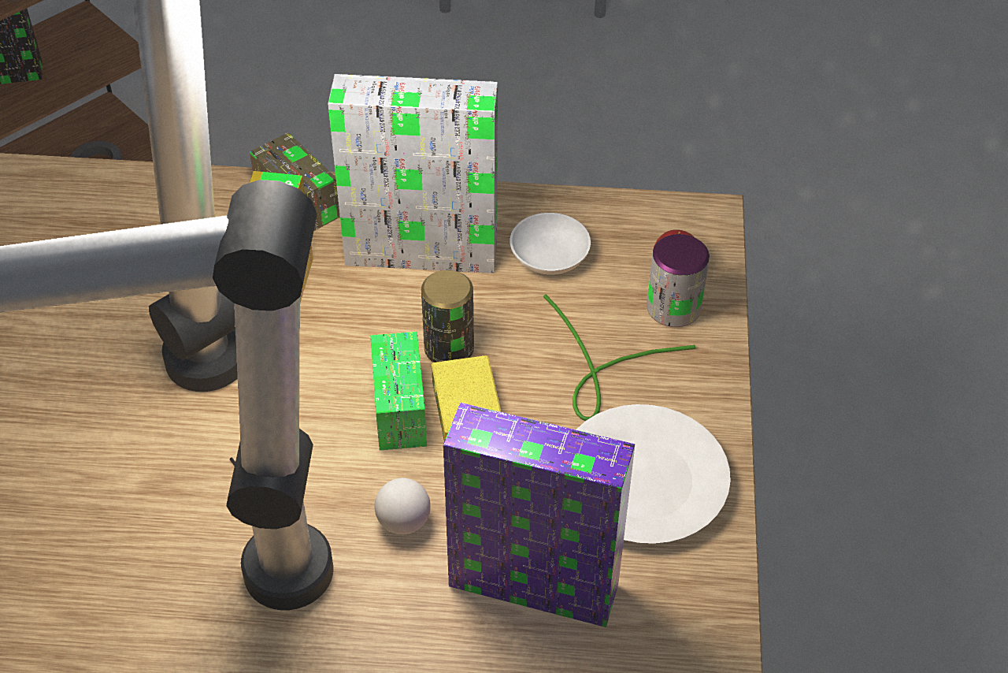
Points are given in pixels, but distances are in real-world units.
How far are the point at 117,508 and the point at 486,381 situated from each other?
47.9 cm

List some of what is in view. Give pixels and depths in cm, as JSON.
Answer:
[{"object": "box", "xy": [535, 512], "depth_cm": 160.2}, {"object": "ball", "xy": [402, 506], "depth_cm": 176.9}]

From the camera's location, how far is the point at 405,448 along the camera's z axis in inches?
74.73

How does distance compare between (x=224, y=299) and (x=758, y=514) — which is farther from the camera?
(x=758, y=514)

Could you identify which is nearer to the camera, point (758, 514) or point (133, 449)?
point (133, 449)

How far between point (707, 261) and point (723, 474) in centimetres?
28.9

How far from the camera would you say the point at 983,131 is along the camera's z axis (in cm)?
344.6

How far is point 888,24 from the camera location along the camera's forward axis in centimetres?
370.2

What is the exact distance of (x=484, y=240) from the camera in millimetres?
2047

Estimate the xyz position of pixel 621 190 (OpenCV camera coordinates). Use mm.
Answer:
(171, -213, 2206)

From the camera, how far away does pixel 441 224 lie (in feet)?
6.659

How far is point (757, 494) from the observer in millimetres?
2791

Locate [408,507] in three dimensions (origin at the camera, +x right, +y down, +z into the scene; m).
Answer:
(-0.112, 0.199, 1.770)

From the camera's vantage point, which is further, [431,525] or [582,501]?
[431,525]

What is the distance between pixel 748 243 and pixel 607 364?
1.308 meters

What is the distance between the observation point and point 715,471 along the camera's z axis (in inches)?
73.29

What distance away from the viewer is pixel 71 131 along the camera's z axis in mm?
3415

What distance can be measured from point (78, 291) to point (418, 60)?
2310 millimetres
